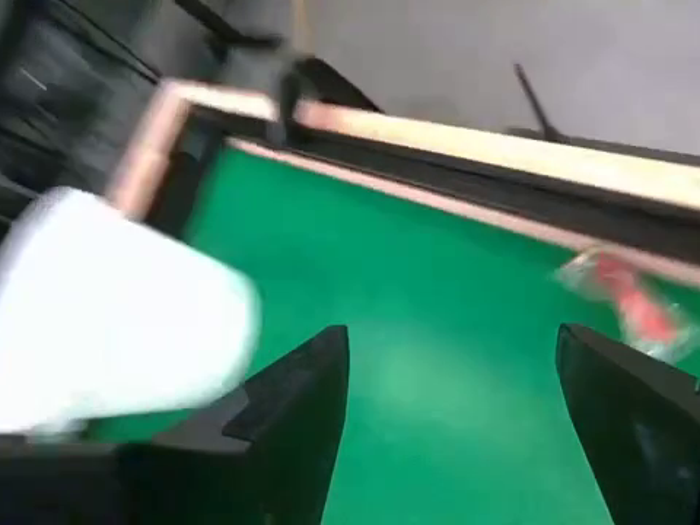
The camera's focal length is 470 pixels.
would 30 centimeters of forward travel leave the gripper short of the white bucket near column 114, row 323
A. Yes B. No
B.
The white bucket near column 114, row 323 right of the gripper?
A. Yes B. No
B.
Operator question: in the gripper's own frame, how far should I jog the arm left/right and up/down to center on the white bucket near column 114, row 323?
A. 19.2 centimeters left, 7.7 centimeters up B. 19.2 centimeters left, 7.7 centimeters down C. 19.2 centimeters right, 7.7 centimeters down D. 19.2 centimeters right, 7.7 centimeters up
B.
